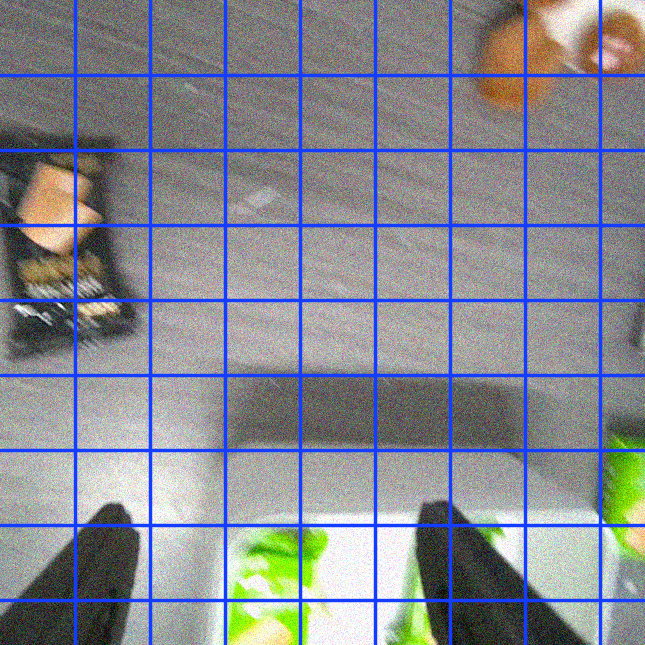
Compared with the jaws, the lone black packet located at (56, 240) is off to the left.
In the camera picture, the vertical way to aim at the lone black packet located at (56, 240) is up.
